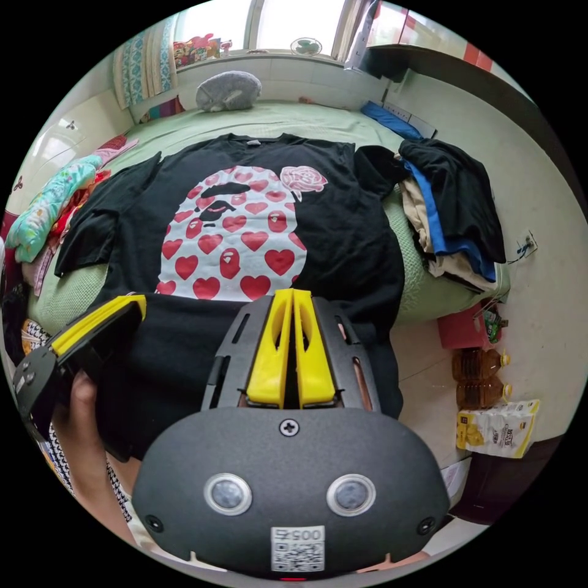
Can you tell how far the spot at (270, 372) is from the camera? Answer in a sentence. I'd say 66 mm.
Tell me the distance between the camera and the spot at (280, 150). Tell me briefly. Looks like 306 mm.
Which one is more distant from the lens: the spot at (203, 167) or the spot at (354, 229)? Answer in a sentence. The spot at (203, 167) sits farther back.
